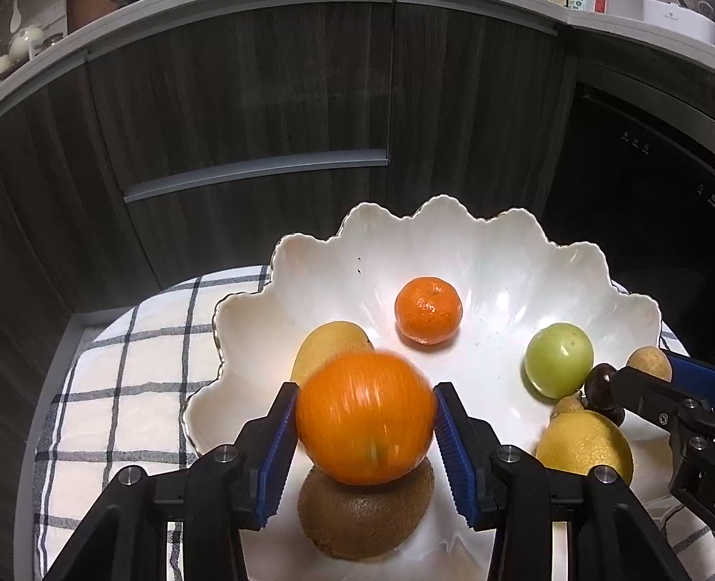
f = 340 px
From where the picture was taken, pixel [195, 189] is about twenty-five inches away.
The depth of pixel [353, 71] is twenty-one inches.
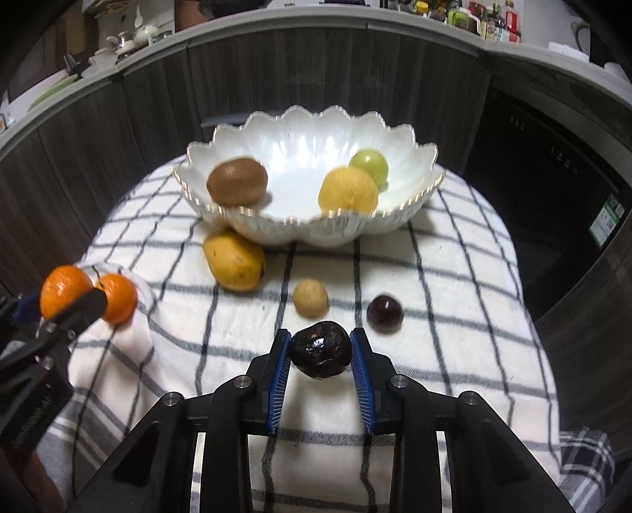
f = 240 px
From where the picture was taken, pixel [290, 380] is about six inches away.
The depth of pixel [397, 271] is eight inches.
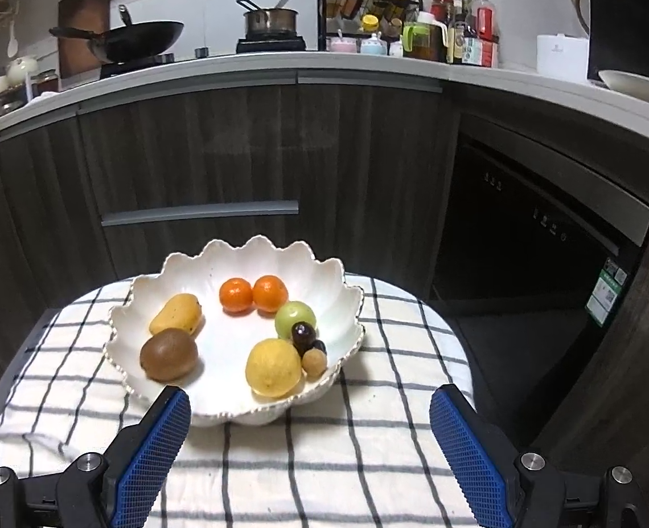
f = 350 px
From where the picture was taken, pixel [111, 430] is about eleven inches away.
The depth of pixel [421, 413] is thirteen inches.
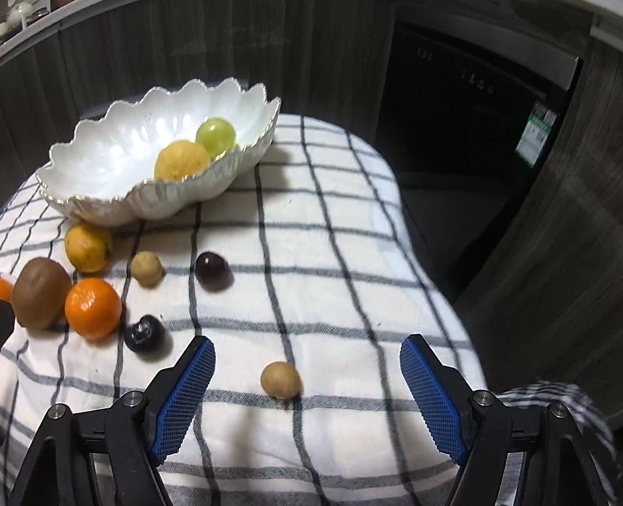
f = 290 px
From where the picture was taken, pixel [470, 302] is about nineteen inches away.
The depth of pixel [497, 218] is sixteen inches.
